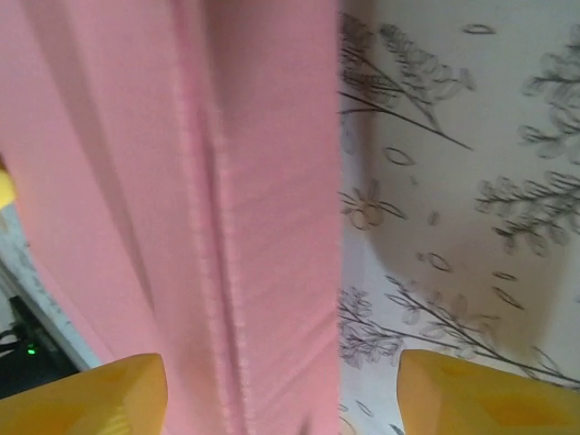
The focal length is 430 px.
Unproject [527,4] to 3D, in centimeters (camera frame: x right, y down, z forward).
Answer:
(3.6, -3.2, 6.5)

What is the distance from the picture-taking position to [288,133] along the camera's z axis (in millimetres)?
81

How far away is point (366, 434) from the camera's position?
0.13m

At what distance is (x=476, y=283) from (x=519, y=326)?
0.01 m

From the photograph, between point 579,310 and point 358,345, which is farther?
point 358,345

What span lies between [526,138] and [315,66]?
0.04m

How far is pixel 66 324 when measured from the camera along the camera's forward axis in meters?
0.34

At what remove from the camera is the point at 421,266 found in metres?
0.09

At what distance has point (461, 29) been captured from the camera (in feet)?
0.24

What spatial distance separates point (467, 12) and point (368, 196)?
41mm

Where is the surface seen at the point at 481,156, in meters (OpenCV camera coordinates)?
(0.034, -0.011, 0.077)

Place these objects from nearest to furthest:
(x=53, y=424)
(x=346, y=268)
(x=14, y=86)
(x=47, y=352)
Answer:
(x=53, y=424)
(x=346, y=268)
(x=14, y=86)
(x=47, y=352)

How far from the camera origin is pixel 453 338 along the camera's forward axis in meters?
0.09

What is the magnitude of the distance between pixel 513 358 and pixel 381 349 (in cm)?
3.2

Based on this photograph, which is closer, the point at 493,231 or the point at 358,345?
the point at 493,231

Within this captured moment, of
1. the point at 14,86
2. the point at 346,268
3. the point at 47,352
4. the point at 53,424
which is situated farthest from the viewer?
the point at 47,352

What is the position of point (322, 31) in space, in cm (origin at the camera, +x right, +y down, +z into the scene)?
(0.6, -3.5, 7.9)

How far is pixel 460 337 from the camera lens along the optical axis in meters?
0.09

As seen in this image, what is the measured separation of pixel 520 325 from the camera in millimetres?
83

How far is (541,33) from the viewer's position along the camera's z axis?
6.5 cm

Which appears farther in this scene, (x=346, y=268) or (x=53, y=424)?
(x=346, y=268)

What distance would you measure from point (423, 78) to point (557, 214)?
0.03 meters

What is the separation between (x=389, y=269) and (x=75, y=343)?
0.33 m
